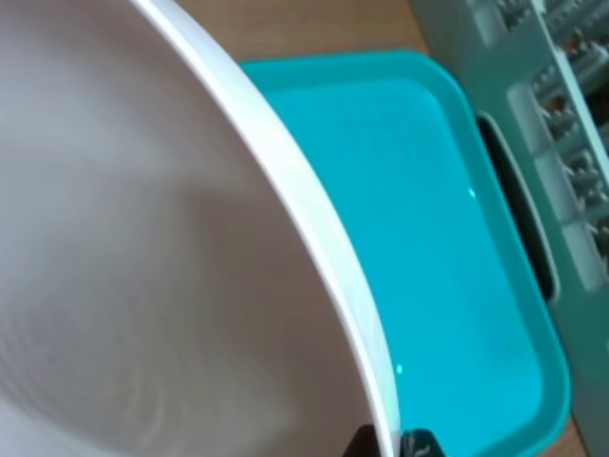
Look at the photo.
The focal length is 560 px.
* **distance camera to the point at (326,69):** 15.5 inches.
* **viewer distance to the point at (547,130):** 14.8 inches.
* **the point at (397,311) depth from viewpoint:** 14.5 inches.
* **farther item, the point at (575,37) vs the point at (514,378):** The point at (575,37).
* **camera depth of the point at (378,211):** 15.2 inches.
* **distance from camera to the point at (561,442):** 15.2 inches.
